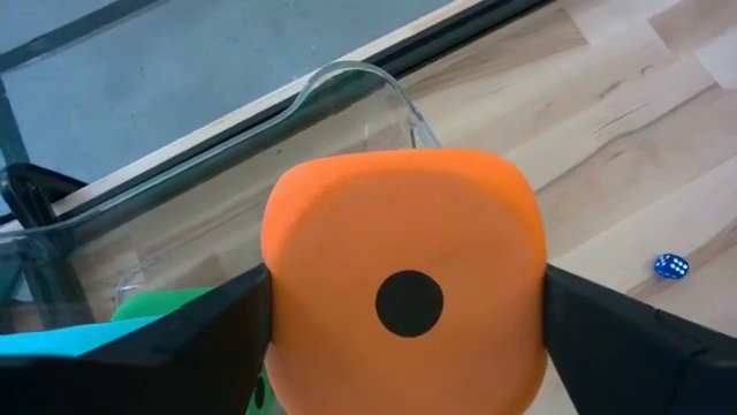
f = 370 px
**Are my fingertips within 16 cm of the die at <671, 264>?
A) No
B) Yes**
A

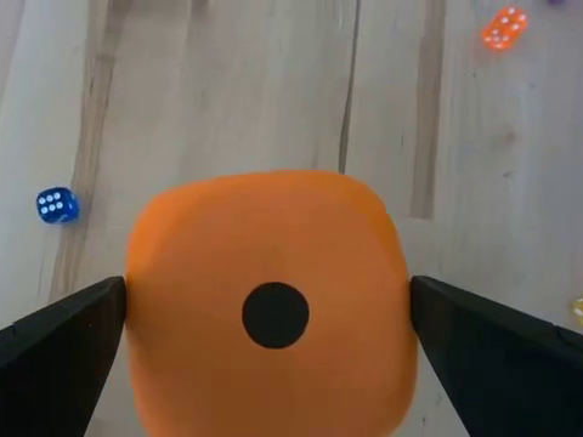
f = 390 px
**Are my fingertips within 40 cm of the orange die at <507, 26>?
A) Yes
B) No**
A

